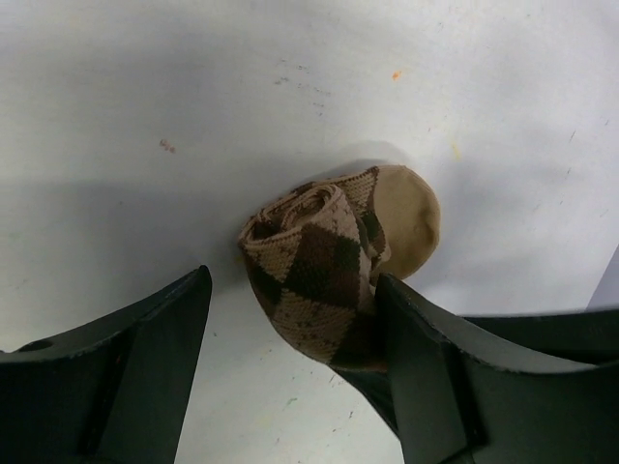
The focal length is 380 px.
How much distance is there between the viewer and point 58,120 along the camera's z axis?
0.107 meters

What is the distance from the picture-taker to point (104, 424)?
7.1 cm

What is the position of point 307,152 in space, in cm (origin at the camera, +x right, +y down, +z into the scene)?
(0.0, -3.5, 16.0)

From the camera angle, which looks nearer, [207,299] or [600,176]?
[207,299]

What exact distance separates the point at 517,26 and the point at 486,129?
5.6 centimetres

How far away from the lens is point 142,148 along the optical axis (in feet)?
0.403

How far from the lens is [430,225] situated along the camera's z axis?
0.662 feet

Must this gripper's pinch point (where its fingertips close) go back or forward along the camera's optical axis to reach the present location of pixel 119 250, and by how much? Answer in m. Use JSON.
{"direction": "back", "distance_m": 0.018}

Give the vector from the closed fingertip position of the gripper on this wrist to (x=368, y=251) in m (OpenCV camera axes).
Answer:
(0.031, -0.010, 0.009)

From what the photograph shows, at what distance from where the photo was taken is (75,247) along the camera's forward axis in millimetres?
123

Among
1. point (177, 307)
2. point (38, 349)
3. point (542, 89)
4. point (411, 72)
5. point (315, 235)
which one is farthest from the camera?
point (542, 89)

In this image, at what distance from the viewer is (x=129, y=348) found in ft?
0.264

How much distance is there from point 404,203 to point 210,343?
114 mm

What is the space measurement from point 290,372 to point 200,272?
0.332 ft

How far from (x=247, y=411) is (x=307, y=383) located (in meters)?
0.039

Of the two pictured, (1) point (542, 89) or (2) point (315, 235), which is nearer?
(2) point (315, 235)

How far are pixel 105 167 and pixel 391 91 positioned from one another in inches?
4.89

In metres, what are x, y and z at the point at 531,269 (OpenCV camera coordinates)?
(0.212, 0.033, 0.357)

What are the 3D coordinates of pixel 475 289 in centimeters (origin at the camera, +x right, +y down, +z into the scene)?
(13.5, 4.4, 30.4)

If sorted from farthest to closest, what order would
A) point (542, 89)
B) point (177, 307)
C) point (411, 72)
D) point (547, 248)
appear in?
point (547, 248) → point (542, 89) → point (411, 72) → point (177, 307)

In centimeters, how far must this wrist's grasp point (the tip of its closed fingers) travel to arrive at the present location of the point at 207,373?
6.9

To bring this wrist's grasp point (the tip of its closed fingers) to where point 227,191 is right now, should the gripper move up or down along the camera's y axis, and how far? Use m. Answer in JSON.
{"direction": "up", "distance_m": 0.034}

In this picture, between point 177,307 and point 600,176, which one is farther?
point 600,176

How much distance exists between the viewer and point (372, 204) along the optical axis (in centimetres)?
17.2

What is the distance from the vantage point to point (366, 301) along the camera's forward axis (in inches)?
5.31

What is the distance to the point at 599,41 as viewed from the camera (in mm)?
263

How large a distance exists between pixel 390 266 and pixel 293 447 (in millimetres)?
140
